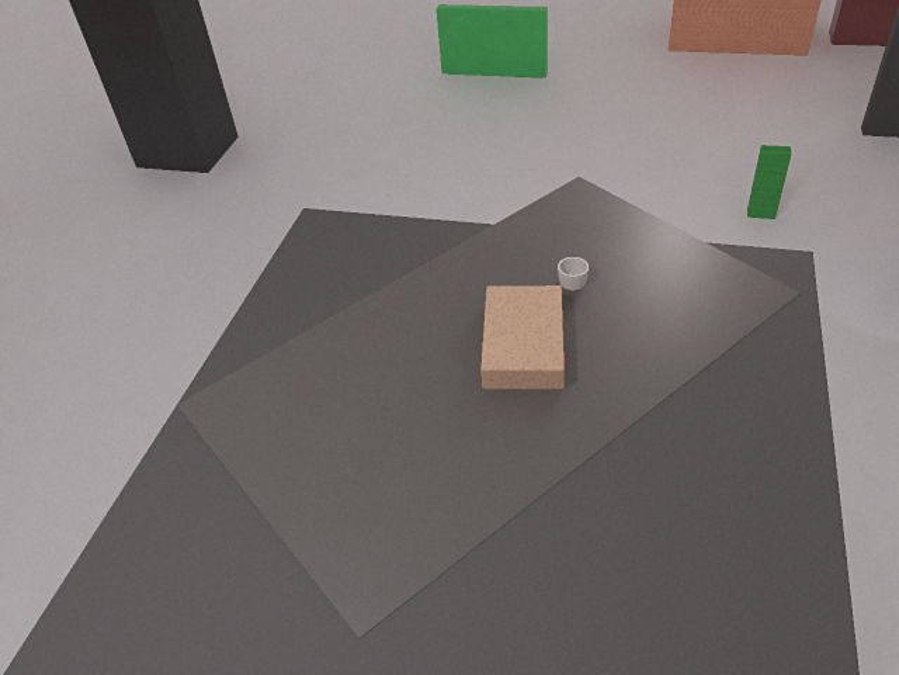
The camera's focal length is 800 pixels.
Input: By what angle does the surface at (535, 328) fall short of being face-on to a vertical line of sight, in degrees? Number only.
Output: 0
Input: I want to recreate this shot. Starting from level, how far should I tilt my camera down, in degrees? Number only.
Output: 44
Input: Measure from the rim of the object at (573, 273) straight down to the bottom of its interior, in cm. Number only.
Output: 2.3
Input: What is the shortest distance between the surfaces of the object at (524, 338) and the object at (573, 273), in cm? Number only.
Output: 2.8
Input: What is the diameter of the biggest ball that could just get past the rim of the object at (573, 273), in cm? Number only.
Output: 3.6
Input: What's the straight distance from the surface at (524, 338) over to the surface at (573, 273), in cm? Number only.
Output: 17.0
